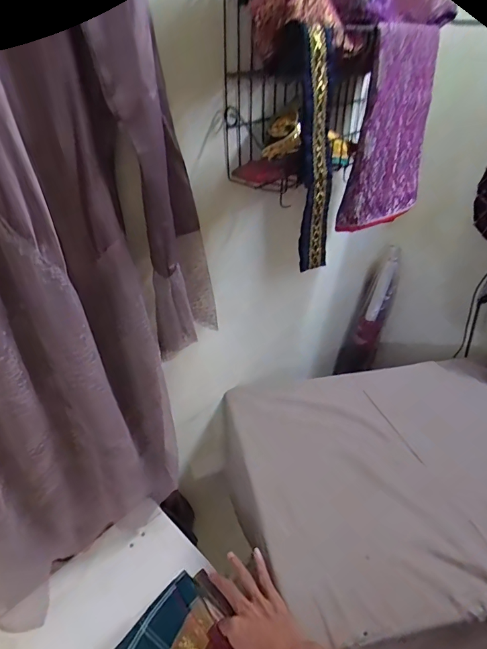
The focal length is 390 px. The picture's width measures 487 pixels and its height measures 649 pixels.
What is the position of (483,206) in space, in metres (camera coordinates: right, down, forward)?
(0.537, -0.264, 0.864)

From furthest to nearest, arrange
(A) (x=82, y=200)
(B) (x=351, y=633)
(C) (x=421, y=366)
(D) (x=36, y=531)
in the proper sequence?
(C) (x=421, y=366) > (D) (x=36, y=531) > (B) (x=351, y=633) > (A) (x=82, y=200)

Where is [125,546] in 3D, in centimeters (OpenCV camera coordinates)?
(-21.1, 39.7, 68.8)

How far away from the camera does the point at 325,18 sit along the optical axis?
1.539 feet

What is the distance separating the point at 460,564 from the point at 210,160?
0.663m

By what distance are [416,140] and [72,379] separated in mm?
708

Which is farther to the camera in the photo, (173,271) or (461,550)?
(461,550)

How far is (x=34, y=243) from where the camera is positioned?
371 mm

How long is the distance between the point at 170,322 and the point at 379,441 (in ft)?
1.460

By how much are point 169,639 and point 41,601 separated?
0.630 feet

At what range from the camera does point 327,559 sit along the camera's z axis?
0.541m

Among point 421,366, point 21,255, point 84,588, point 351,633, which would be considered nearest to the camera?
point 21,255

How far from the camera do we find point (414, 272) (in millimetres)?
1123

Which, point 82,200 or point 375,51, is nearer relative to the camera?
point 82,200

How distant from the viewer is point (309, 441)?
715 mm

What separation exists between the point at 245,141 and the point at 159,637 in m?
0.714

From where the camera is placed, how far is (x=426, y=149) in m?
1.408

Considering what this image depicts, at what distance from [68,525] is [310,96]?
0.685m

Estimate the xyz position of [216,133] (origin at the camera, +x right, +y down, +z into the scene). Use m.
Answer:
(-0.038, -0.269, 0.544)

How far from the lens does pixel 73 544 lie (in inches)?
24.59

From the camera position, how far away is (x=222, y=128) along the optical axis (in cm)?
54.4

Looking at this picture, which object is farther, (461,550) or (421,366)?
(421,366)

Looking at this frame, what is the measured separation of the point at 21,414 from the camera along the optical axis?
437mm
